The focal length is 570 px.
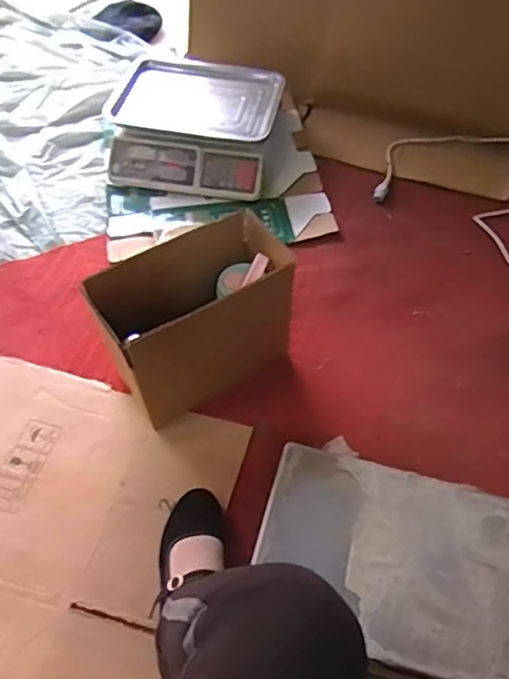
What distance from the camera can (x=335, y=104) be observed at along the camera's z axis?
4.760 ft

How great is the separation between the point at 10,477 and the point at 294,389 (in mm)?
451

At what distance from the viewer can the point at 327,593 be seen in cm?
40.0

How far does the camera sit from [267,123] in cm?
121.9

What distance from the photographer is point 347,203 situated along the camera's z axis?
3.964 ft

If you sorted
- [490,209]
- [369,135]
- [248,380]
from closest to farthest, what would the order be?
[248,380], [490,209], [369,135]

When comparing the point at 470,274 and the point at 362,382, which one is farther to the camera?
the point at 470,274

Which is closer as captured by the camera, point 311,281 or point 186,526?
point 186,526

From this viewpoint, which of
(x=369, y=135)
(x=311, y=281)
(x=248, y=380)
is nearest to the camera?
(x=248, y=380)

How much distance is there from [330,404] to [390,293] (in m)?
0.306

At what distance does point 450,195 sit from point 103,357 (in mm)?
824

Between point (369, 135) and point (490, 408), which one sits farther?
point (369, 135)

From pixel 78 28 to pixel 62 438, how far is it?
1.319m

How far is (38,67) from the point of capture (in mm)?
1529

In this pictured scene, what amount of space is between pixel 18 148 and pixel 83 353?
1.998 ft

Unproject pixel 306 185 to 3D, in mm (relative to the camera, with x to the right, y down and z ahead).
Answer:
(116, -340, 1242)

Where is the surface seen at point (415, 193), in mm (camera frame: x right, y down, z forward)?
(361, -325, 1248)

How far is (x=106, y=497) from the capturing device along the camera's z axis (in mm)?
854

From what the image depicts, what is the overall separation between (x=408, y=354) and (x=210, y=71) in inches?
32.31

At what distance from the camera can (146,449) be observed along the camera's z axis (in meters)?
0.901

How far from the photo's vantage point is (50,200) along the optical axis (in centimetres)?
126.5

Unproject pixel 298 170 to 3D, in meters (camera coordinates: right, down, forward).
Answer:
(0.097, -0.372, 1.244)

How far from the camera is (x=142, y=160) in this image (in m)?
1.231
